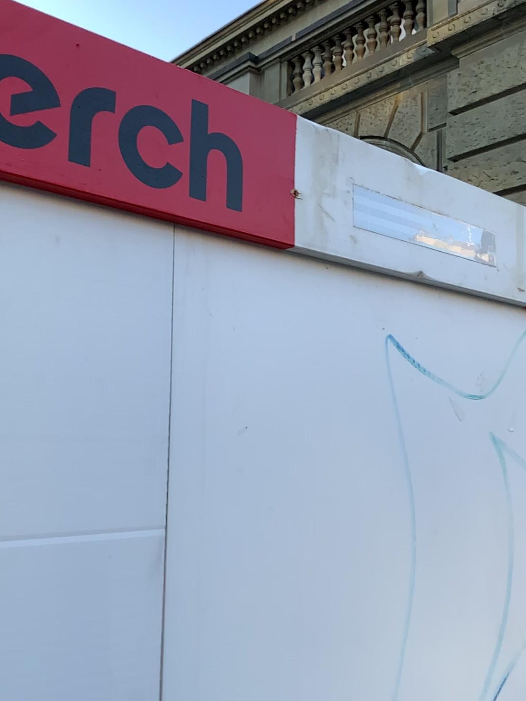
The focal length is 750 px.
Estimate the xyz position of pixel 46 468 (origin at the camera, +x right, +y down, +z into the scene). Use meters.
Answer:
(-0.18, 0.10, 0.63)

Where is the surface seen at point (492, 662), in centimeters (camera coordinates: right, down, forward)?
(31, 43, 102)

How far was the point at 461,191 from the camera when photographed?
1062mm

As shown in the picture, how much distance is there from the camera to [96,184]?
2.16 feet

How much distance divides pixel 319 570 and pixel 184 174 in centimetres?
45

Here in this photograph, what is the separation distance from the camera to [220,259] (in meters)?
0.78

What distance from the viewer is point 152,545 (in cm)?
69

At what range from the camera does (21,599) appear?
61cm

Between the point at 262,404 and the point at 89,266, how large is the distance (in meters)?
0.24

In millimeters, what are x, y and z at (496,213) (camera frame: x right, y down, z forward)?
(339, -199, 1092)

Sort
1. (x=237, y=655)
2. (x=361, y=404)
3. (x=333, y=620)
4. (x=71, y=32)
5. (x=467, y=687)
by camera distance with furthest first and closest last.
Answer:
(x=467, y=687) → (x=361, y=404) → (x=333, y=620) → (x=237, y=655) → (x=71, y=32)

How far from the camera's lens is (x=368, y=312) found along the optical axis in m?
0.92

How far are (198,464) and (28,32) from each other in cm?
41

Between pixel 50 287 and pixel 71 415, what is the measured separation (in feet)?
0.36

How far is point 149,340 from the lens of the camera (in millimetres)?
706

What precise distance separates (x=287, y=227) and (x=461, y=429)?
40 centimetres

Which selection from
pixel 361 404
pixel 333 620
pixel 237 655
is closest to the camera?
pixel 237 655

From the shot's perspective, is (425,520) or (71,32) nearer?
(71,32)

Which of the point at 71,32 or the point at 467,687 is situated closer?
the point at 71,32

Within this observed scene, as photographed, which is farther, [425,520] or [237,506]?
[425,520]

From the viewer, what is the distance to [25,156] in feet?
2.01

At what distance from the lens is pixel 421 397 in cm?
97

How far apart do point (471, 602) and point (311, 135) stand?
0.64 meters
